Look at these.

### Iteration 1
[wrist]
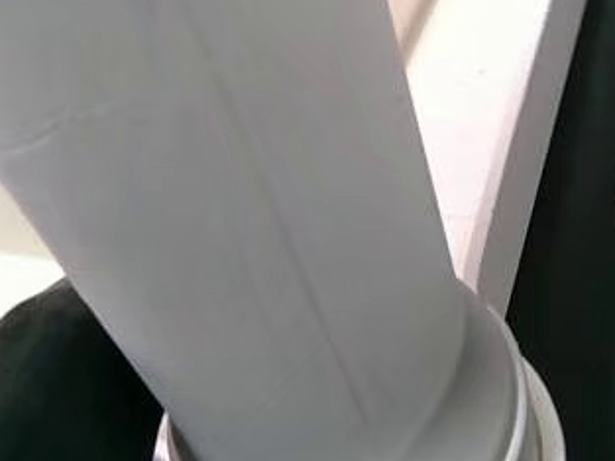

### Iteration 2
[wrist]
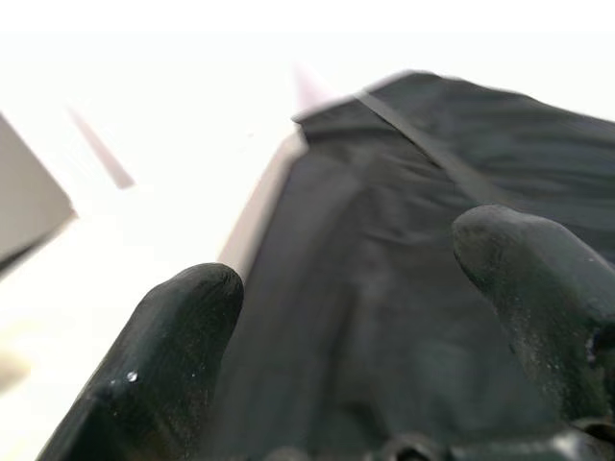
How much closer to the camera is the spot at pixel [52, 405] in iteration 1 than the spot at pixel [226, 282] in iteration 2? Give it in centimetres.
2.3 cm

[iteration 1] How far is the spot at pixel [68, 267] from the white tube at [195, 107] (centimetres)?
1.8 cm

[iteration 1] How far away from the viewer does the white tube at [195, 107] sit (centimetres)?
5.7 cm

